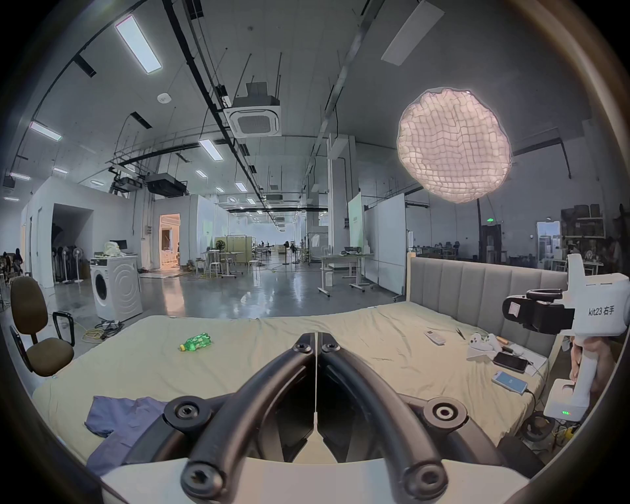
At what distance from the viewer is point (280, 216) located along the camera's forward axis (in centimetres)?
728.6

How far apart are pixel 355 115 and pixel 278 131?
322.9 centimetres

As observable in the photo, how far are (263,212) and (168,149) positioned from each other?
14.152 ft

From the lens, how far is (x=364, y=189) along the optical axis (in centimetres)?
743.4

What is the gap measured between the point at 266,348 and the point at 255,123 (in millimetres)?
3712

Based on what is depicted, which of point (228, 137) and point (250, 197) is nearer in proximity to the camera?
point (228, 137)

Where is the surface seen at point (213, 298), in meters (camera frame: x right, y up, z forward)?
(-1.983, -0.882, 3.249)

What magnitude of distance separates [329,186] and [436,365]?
6.481 metres

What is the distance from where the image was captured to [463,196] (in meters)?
1.071

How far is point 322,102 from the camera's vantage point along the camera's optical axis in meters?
4.318

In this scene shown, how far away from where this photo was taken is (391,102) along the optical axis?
3.986 m

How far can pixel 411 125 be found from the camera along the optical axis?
990 mm

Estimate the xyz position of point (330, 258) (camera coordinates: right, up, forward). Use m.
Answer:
(0.271, -0.105, 3.402)

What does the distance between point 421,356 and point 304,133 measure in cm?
720.3

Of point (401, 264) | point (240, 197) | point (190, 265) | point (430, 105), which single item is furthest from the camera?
point (240, 197)

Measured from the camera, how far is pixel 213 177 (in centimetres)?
665.5

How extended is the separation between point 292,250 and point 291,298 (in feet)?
12.674

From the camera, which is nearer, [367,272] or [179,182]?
[367,272]

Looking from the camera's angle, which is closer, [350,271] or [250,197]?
[350,271]

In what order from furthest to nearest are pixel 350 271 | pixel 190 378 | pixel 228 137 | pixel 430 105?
1. pixel 350 271
2. pixel 228 137
3. pixel 430 105
4. pixel 190 378

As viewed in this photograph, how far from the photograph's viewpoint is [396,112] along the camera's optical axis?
14.460ft

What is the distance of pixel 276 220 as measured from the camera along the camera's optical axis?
718.6cm

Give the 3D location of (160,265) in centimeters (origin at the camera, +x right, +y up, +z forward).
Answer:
(-596.0, -50.0, 560.3)
